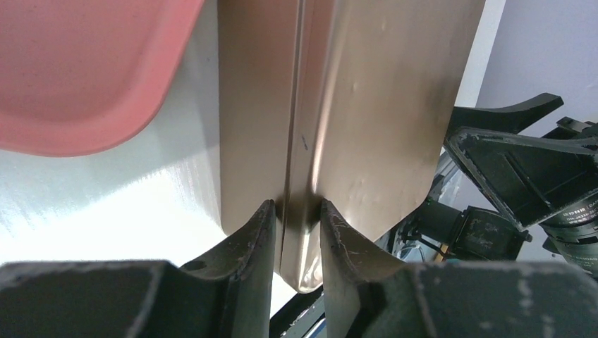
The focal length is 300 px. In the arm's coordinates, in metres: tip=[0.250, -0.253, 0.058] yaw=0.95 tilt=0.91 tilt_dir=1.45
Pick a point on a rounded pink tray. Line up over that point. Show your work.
Rounded pink tray: pixel (92, 51)
Spot straight below the gripper: (230, 172)
Gap right in the image ≈ -0.054 m
Gap up in the image ≈ 0.073 m
Image right, in the arm's axes = (cos(yaw), sin(yaw)) = (cos(0.95), sin(0.95)) = (0.582, 0.813)
Image up, in the arm's axes = (-sin(yaw), cos(yaw)) = (-0.813, 0.582)
Move = gap right × image right + gap up × image up = -0.054 × (0.582, 0.813) + 0.073 × (-0.813, 0.582) = (-0.091, -0.001) m
New position = tip + move = (0.250, -0.253) + (-0.091, -0.001) = (0.159, -0.254) m
Length of the move = √((-0.091)² + (-0.001)²) = 0.091 m
Lined up before moving (within 0.02 m)? 0.091 ≥ 0.02, so no
